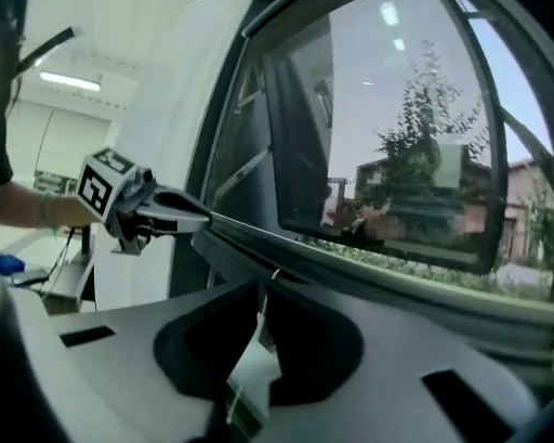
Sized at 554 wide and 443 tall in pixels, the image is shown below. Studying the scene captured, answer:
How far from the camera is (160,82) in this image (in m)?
0.32

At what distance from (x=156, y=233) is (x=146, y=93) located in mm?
446

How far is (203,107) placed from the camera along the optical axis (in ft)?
1.43

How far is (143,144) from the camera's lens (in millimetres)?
336

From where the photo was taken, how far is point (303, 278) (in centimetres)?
19.0

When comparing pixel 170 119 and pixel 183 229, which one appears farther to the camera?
pixel 170 119

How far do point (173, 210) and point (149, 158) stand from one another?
0.32 m

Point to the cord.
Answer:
(276, 274)

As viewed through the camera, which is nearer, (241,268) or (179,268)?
(241,268)

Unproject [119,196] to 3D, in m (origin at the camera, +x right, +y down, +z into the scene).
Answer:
(-0.205, -0.027, 0.156)

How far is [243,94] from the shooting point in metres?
0.45

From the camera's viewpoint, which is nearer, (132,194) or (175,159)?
(132,194)

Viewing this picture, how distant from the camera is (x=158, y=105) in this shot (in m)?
0.34

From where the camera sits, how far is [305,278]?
0.619 ft

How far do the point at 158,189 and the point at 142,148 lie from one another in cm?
27.3

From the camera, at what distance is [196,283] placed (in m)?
0.51

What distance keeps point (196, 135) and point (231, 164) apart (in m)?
0.15

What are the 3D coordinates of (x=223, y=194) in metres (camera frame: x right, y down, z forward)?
(-0.161, -0.080, 0.470)
